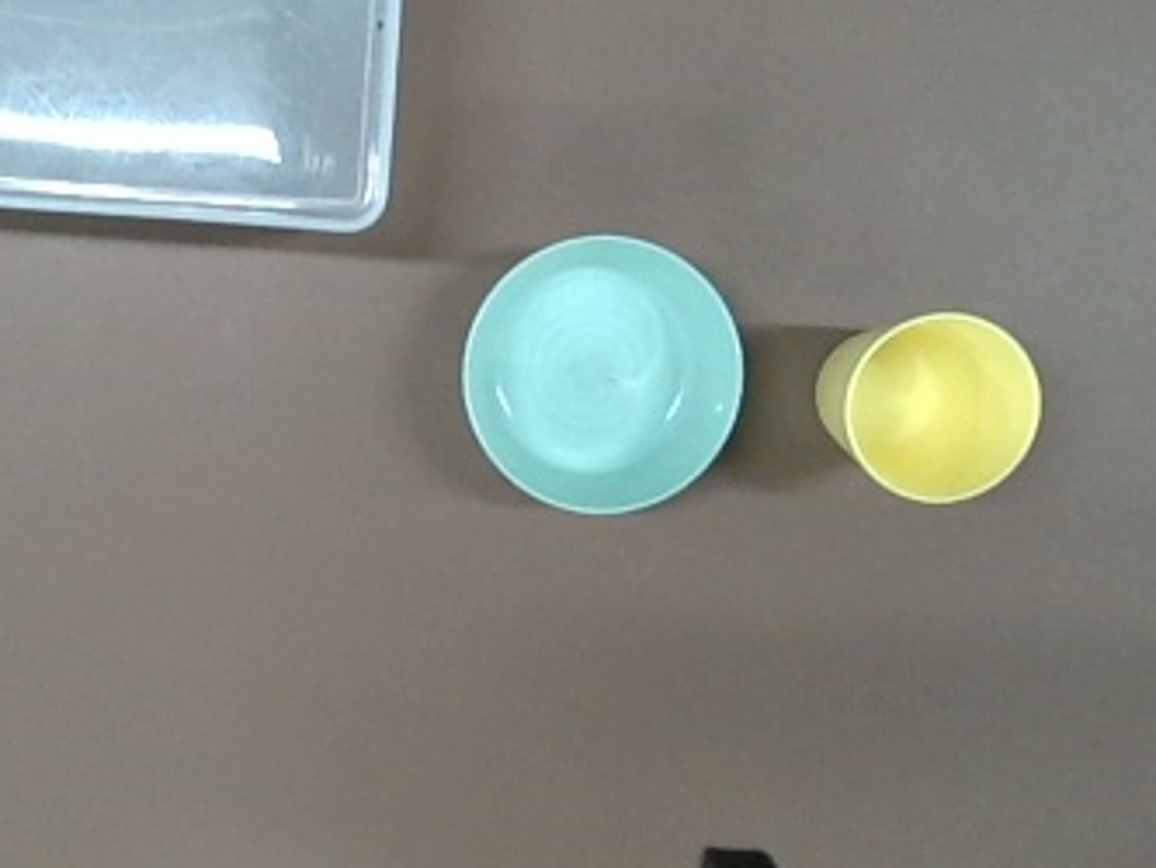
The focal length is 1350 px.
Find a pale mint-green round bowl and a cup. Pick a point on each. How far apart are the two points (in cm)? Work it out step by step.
Pale mint-green round bowl: at (602, 373), depth ≈ 62.1 cm
Cup: at (925, 397), depth ≈ 60.1 cm
Offset in the image plane ≈ 14.2 cm
Depth offset = 62.1 - 60.1 = 2.0 cm
Total distance = sqrt(offset in the image plane^2 + depth offset^2) = sqrt(14.2^2 + 2.0^2) = 14.3 cm
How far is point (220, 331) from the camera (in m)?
0.625
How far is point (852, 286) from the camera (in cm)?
61.4
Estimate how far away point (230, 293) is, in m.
0.623
